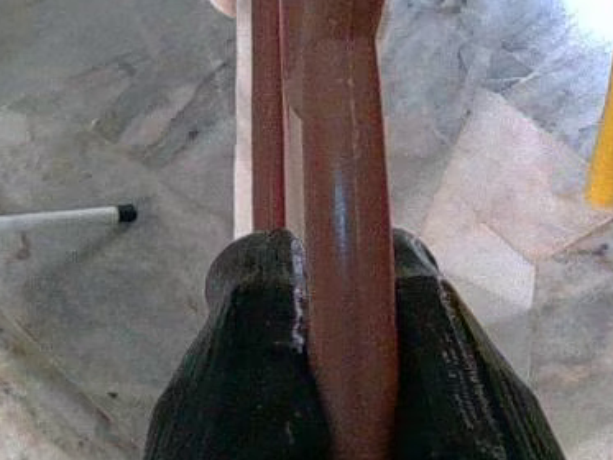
Compare the point at 73,214 with the point at 341,151: which one is closer to the camera? -> The point at 341,151.
Which has the larger depth value, the point at 368,25 or the point at 97,112? -> The point at 97,112.
The point at 410,250 and the point at 101,196: which of them is farther from the lens? -> The point at 101,196.
Estimate the distance that separates the point at 368,25 and the point at 73,214. [inches] -> 38.2 in.
In the actual world, the point at 96,188 is how far from the point at 97,112, in inches? -> 7.6 in.
For this image, determine the depth of the point at 96,188. [inches] -> 42.9 in.
